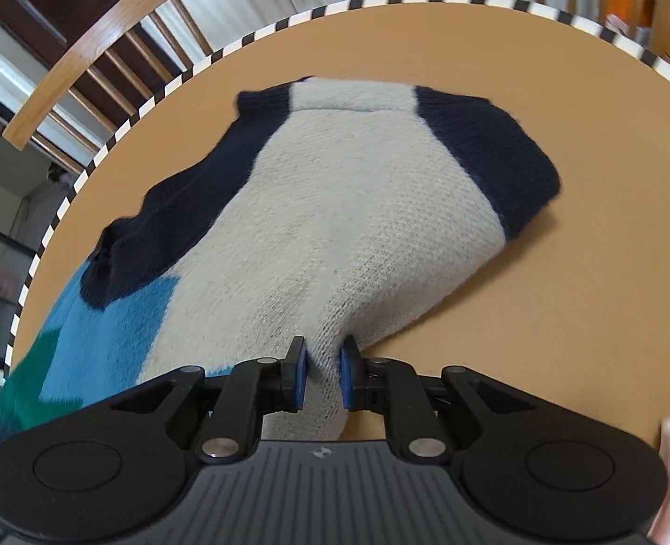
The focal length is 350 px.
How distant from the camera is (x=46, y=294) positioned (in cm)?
31.5

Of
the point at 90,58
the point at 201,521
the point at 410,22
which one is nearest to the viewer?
the point at 201,521

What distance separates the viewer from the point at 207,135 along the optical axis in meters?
0.29

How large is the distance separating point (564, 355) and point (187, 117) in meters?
0.38

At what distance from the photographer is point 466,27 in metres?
0.24

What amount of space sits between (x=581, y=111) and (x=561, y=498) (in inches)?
9.62

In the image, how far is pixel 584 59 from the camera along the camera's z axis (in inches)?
7.51

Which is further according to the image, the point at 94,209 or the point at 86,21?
the point at 86,21

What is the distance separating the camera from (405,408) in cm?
7.0

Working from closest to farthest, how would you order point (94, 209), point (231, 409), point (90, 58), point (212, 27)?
1. point (231, 409)
2. point (94, 209)
3. point (90, 58)
4. point (212, 27)

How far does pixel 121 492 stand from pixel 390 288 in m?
0.11

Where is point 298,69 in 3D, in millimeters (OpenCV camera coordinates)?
(-32, -186, 284)

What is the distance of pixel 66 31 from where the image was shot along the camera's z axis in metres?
1.03

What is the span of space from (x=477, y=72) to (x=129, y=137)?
0.39m

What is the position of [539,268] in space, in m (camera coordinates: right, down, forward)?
(0.107, -0.002, 0.162)

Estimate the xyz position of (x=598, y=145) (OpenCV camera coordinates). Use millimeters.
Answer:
(171, -80, 168)

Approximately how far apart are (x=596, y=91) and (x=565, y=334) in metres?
0.18

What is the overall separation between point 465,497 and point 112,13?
74.6 centimetres

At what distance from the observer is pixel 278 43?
0.32 meters

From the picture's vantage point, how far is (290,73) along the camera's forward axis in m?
0.28

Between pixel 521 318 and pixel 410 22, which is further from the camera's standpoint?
pixel 410 22

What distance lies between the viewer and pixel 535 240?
0.548 ft

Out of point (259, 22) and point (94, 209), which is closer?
point (94, 209)
